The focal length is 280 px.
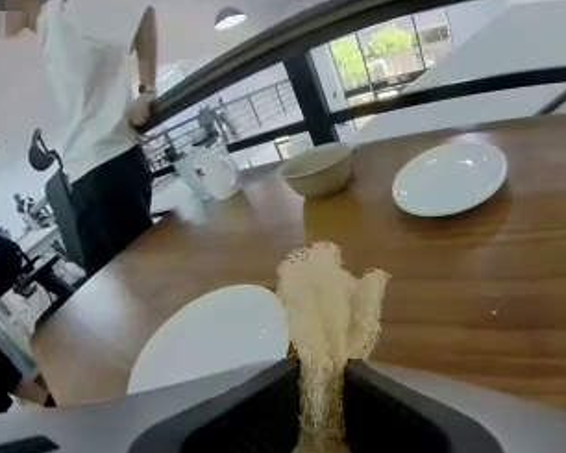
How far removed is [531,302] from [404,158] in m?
0.30

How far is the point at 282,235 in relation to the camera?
347 mm

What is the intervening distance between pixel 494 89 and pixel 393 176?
0.31 metres

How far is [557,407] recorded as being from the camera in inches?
3.24

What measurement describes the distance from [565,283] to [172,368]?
0.31m

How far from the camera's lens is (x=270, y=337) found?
20.7cm

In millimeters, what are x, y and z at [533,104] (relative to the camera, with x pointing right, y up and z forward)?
(1515, 771, 1236)

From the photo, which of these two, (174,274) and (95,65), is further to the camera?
(95,65)

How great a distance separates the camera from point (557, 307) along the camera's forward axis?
0.12 meters

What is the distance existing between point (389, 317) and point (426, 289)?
35 mm

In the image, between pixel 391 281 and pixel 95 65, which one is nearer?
pixel 391 281

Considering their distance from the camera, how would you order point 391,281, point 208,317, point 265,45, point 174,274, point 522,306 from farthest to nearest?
point 265,45 → point 174,274 → point 208,317 → point 391,281 → point 522,306

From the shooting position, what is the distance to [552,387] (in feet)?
0.30

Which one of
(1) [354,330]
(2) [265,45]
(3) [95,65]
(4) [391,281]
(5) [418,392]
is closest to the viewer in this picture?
(5) [418,392]

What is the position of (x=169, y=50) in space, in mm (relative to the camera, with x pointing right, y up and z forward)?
(-1766, 2584, 3755)

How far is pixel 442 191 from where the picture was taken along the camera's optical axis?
10.62 inches

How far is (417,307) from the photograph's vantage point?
17.6 cm

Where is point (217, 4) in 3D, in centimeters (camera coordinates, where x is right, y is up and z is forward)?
(-115.5, 349.0, 381.2)

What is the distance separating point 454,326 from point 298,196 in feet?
1.01

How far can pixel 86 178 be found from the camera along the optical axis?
86.0 centimetres

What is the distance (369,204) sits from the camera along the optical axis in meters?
0.32

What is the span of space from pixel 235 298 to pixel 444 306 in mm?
181

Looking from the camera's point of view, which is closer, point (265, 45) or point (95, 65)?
point (265, 45)
